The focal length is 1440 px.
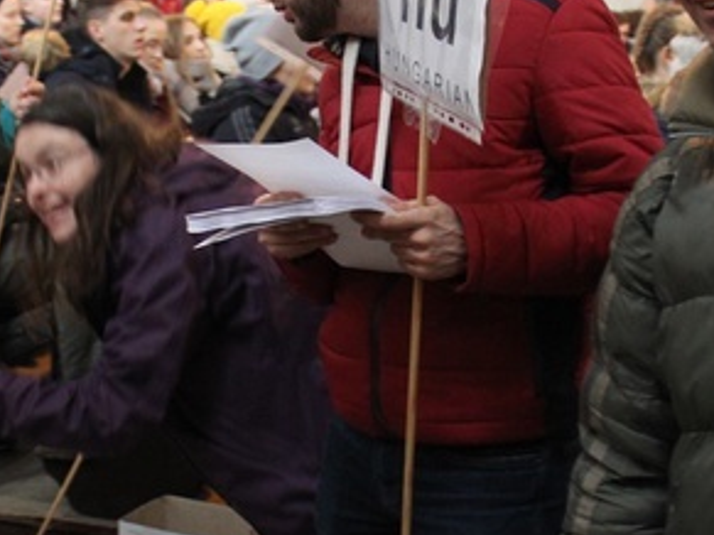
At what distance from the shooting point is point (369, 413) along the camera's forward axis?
228 cm

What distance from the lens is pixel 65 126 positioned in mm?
2789

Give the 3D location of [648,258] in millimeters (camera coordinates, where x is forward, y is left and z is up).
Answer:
(1696, -338, 11)

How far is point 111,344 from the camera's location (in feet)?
9.06

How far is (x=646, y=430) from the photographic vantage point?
1729 mm

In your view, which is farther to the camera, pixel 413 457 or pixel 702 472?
pixel 413 457

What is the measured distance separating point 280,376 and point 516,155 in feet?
3.09

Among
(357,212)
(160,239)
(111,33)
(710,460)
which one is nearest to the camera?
(710,460)

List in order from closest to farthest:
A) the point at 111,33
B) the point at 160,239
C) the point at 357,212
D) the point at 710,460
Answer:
the point at 710,460 < the point at 357,212 < the point at 160,239 < the point at 111,33

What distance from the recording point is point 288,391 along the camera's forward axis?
9.71 feet

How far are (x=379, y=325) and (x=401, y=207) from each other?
0.29 metres

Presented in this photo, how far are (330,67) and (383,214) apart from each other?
21.0 inches

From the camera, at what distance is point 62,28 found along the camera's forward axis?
6475 mm

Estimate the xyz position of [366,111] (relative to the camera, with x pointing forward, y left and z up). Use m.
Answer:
(2.37, -0.02, 0.26)

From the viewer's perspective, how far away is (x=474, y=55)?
1.90 meters

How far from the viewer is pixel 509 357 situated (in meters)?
2.21

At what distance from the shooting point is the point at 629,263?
1.72 m

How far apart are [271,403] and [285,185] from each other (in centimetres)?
96

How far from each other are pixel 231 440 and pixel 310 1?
101cm

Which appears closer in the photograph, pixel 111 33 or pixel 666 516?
pixel 666 516

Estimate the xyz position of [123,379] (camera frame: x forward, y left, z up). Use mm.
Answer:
(2745, 445, -212)

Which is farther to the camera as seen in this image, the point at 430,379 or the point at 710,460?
the point at 430,379

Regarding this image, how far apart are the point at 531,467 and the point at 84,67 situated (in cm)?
310
